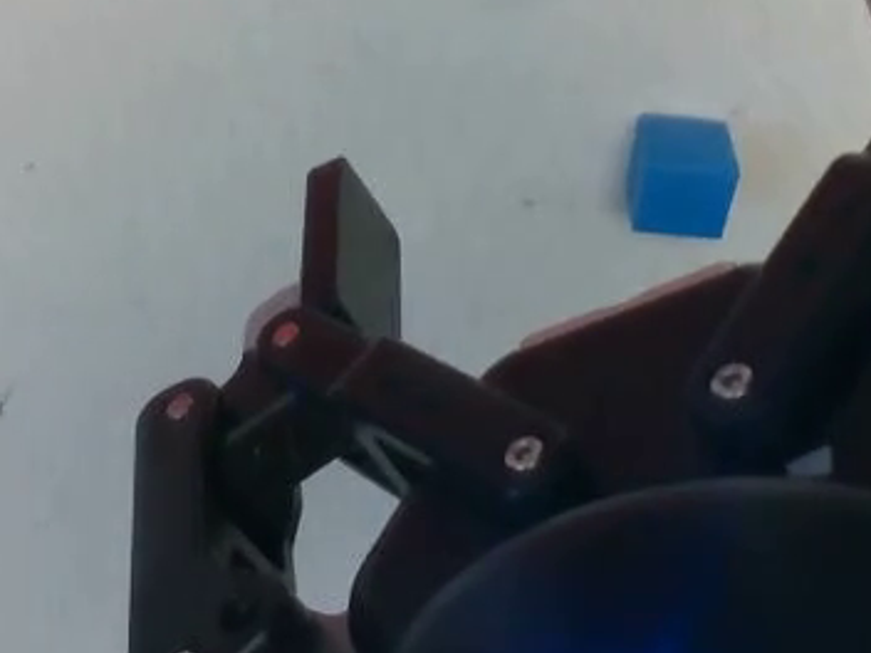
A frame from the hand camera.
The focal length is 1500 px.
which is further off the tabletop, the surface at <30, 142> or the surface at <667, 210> surface at <667, 210>
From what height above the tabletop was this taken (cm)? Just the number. 43.6
